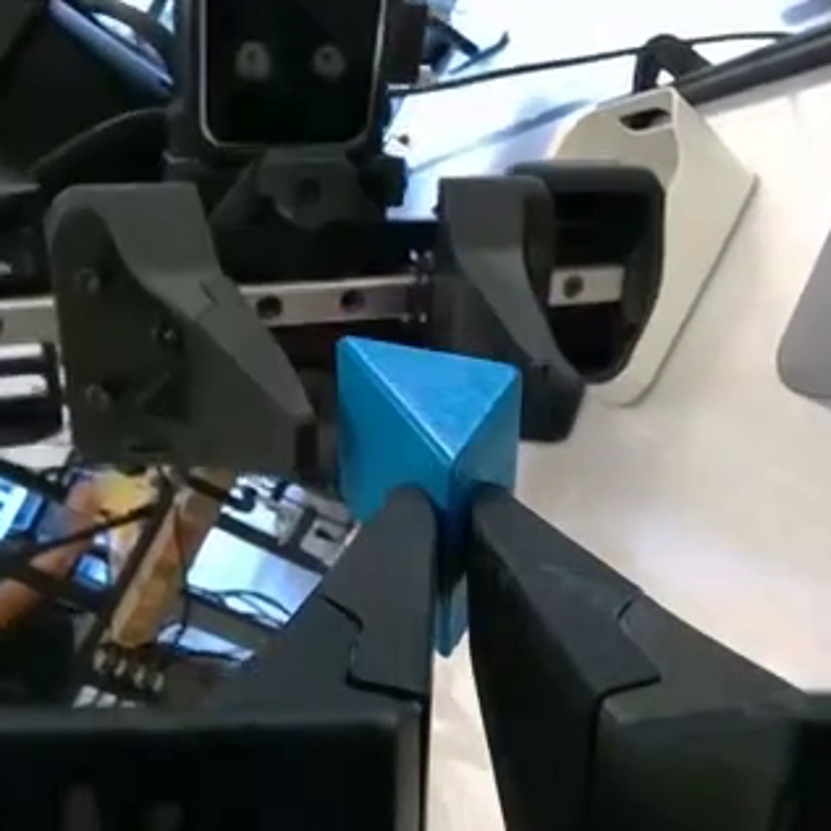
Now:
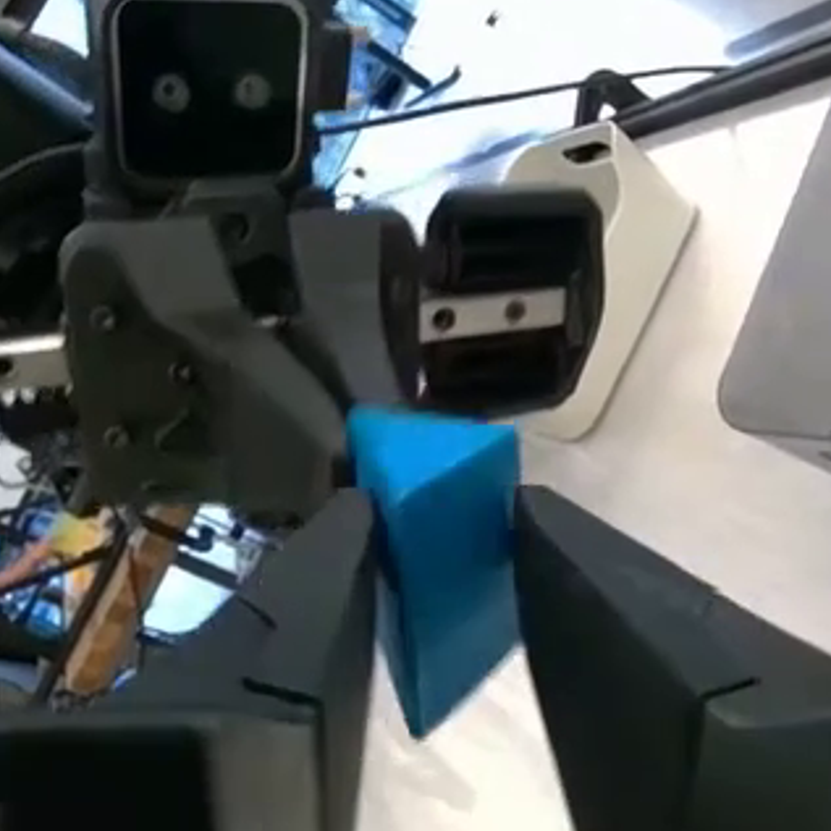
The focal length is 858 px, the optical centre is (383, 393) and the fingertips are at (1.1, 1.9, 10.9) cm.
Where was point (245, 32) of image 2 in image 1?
[326, 3]
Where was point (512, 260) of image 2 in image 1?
[573, 236]
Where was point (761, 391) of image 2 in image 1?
[821, 357]
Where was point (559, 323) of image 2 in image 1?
[616, 300]
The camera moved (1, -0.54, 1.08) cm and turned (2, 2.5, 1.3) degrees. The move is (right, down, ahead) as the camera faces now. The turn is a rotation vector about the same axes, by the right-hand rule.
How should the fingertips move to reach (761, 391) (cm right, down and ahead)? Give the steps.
Same point in image 1: (821, 357)
Lens distortion: small
Without the rotation = (821, 357) rotated by (-2, -2.5, -1.3) degrees = (774, 378)
Shift in x = 774 − 761 = 13 px
Pixels from centre = 774 − 383 = 391 px
Depth = (focal length × move right − pixels from centre × move ahead) ÷ shift = (858 × 1 − 391 × 1.08) ÷ 13 = (858 − 422.28) ÷ 13 = 435.72 ÷ 13 = 33.5 cm
Right of the camera = (x − centre x) × depth ÷ focal length = (761 − 383) × 33.5 ÷ 858 = 14.8 cm
Down from the camera = (y − centre y) × depth ÷ focal length = (391 − 393) × 33.5 ÷ 858 = -0.1 cm
Offset = (right, down, depth) − fingertips = (14.8, -0.1, 33.5) − (1.1, 1.9, 10.9) = (13.7, -2.0, 22.6) cm
Between the fingers? no
